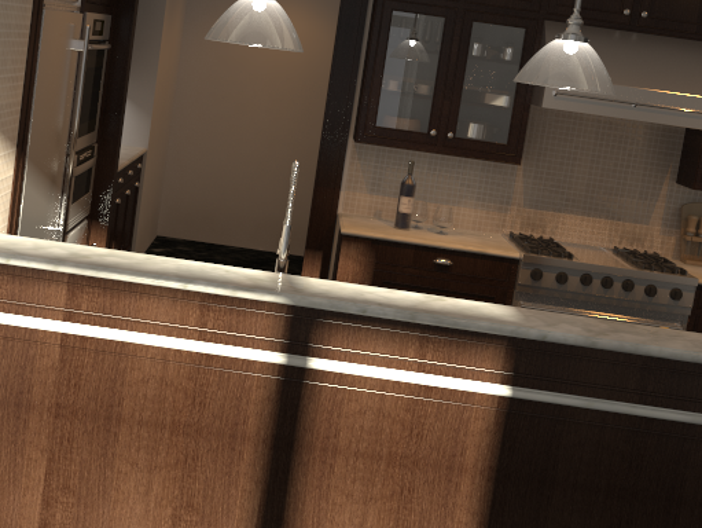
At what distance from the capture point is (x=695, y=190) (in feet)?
23.0

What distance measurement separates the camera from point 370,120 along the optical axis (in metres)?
6.57

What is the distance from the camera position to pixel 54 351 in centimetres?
366

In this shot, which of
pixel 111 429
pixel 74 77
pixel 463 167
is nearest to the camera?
pixel 111 429

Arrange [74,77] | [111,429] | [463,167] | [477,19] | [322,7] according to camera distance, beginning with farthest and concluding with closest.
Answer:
[322,7], [463,167], [477,19], [74,77], [111,429]

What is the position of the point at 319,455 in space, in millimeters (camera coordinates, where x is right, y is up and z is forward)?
(-99, -582, 3755)

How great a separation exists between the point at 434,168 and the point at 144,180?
2.85m

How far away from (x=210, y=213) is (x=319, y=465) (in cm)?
689

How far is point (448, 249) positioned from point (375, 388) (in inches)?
109

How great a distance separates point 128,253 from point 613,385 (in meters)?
1.55

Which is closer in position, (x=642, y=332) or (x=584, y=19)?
(x=642, y=332)

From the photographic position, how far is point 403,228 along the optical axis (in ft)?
21.7

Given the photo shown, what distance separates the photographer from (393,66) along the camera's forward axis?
21.4 ft

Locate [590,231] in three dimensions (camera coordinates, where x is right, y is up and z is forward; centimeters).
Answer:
(135, 19, 703)

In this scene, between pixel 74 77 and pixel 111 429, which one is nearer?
pixel 111 429

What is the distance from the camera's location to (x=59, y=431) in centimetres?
371

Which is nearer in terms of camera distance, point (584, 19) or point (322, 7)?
point (584, 19)

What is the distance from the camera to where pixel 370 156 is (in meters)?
6.90

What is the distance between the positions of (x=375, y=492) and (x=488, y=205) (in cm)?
343

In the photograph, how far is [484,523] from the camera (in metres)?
3.81

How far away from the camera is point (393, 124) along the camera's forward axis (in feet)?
21.6

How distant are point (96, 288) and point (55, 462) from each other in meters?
0.57

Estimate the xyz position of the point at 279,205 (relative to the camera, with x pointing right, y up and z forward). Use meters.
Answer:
(-0.62, 0.51, 10.49)
